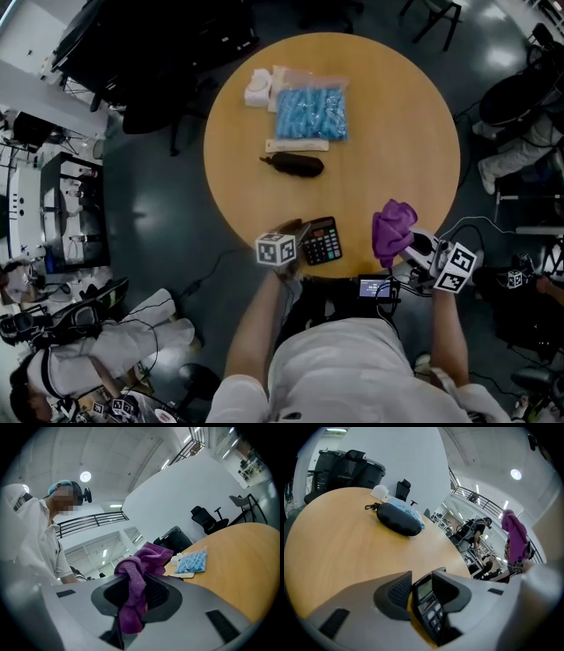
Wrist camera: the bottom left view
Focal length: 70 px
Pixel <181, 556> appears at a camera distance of 61.6cm.
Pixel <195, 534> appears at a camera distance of 162.5cm.
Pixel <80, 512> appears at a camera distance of 249.8cm.
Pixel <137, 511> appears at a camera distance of 280.1cm.
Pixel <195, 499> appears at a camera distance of 133.8cm.
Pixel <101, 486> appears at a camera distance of 355.9cm.
